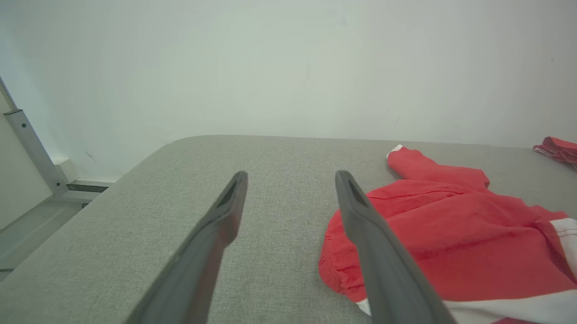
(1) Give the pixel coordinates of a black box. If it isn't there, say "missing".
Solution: missing
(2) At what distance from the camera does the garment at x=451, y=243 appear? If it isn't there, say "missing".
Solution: 19.9 cm
